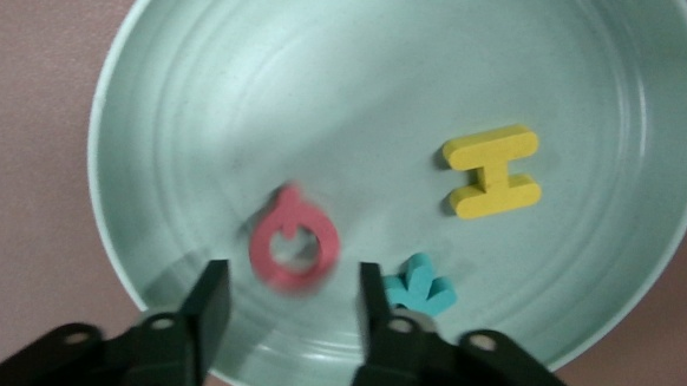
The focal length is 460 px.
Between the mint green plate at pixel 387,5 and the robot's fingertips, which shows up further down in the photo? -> The robot's fingertips.
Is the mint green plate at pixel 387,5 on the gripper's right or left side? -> Right.
